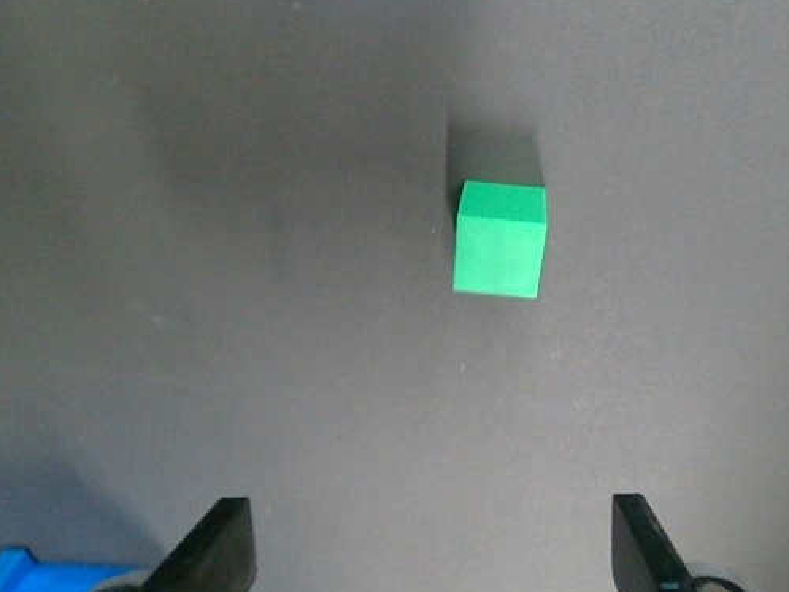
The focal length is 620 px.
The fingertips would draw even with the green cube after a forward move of 84 mm.
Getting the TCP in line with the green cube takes 22 mm to the right and 89 mm up.
